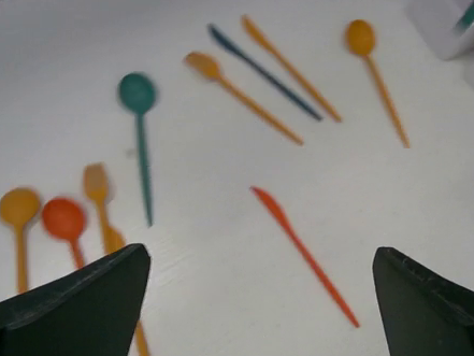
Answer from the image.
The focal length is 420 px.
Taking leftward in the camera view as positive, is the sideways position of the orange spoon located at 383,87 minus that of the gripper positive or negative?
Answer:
negative
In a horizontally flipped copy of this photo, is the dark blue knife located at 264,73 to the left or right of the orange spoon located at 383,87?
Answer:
right
